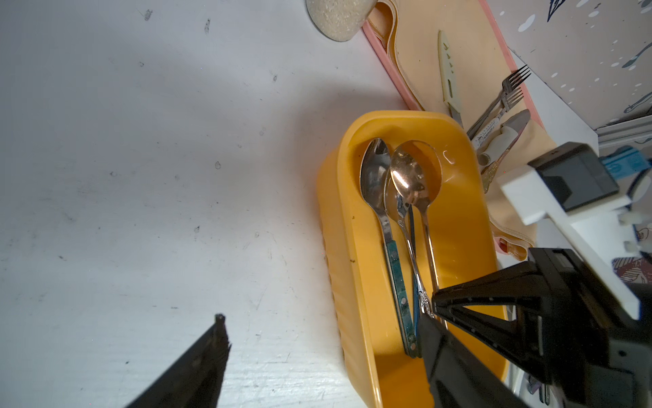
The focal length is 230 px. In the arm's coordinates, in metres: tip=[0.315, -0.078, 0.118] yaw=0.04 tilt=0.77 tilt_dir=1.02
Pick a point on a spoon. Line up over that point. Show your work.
Spoon: at (416, 176)
Where the gripper would land: (262, 282)
Gap right in the picture ≈ 0.140 m
Gap up in the picture ≈ 0.089 m
Picture right, in the arm's axes = (cos(yaw), sin(yaw)) = (cos(0.04), sin(0.04)) = (0.999, 0.040)
Picture up, in the arm's axes = (-sin(yaw), cos(yaw)) = (-0.040, 0.999)
Move = gap right × picture right + gap up × picture up = 0.140 × (0.999, 0.040) + 0.089 × (-0.040, 0.999) = (0.136, 0.095) m
Goal = tip + move = (0.315, -0.078) + (0.136, 0.095) = (0.451, 0.017) m
Distance to move = √(0.136² + 0.095²) = 0.166 m
Lined up before moving (within 0.02 m)? 0.166 ≥ 0.02, so no
